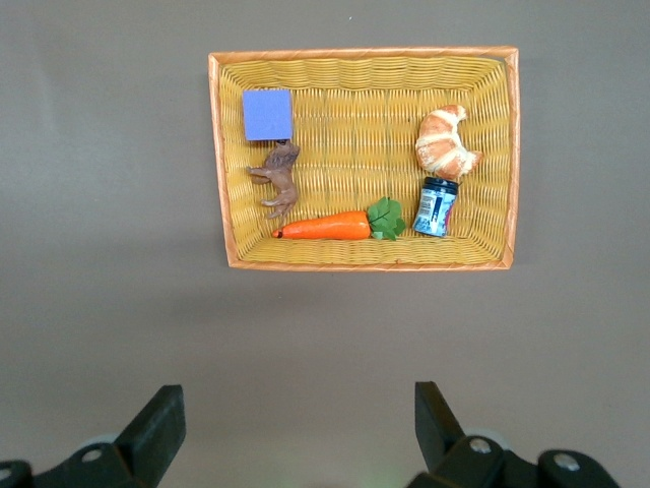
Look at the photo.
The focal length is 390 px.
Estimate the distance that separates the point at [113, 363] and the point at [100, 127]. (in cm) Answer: 37.7 centimetres.
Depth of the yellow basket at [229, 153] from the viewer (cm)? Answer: 52.4 centimetres.
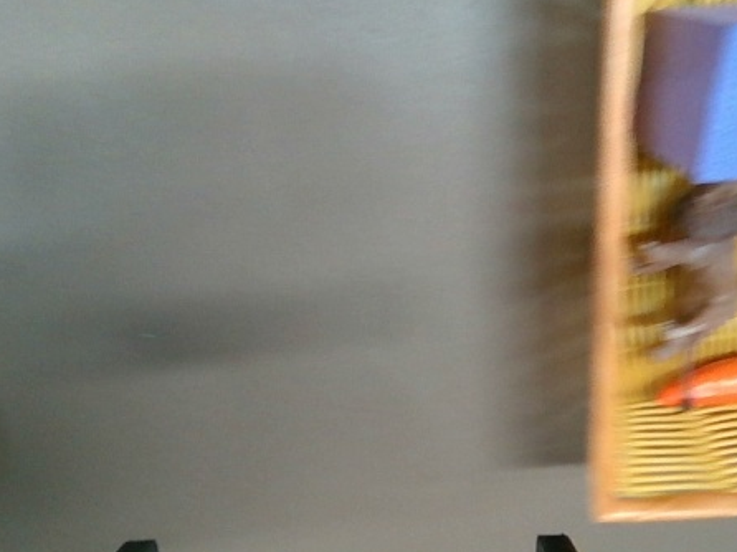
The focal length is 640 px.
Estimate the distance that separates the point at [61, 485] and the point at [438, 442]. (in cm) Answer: 22.0 centimetres.
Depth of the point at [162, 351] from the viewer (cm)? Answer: 34.6 centimetres.
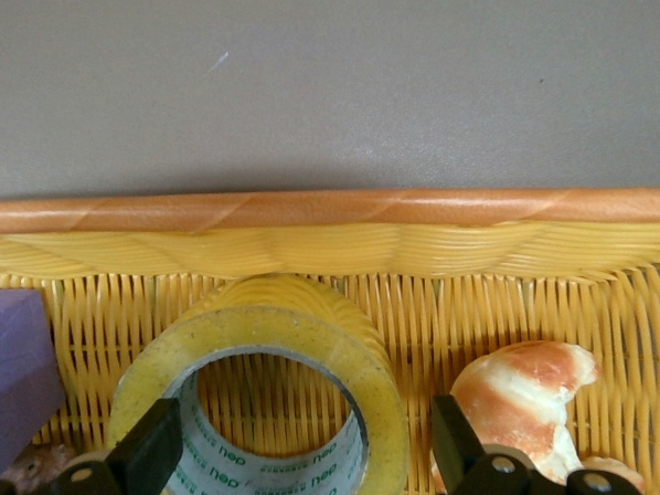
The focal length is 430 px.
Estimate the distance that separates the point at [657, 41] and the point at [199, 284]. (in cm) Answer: 22.9 centimetres.
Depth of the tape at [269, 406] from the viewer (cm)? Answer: 20.6 centimetres.
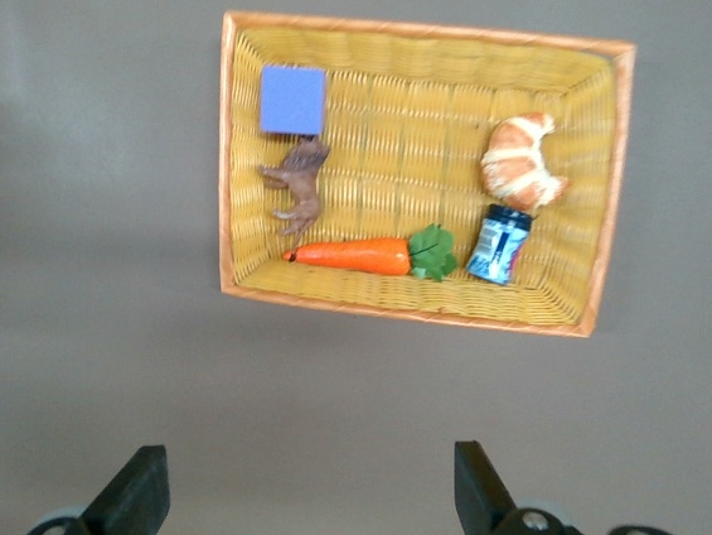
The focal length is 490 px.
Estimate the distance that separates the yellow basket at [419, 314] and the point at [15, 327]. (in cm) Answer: 50.9 centimetres.
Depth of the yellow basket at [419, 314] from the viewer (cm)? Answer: 51.3 centimetres.
